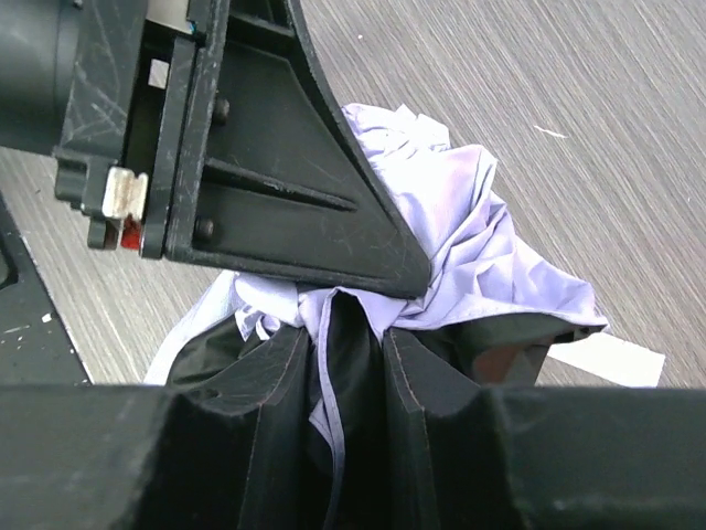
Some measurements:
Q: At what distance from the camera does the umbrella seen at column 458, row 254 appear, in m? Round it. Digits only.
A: 0.14
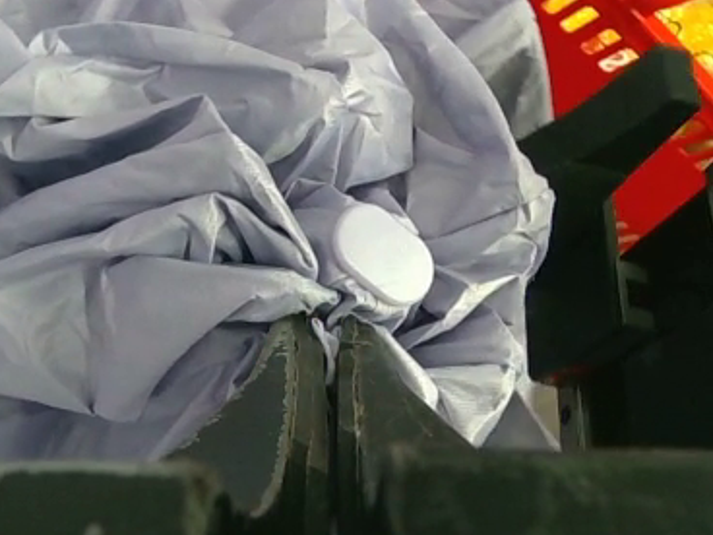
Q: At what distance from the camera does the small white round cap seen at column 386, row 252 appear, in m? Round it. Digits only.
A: 0.14
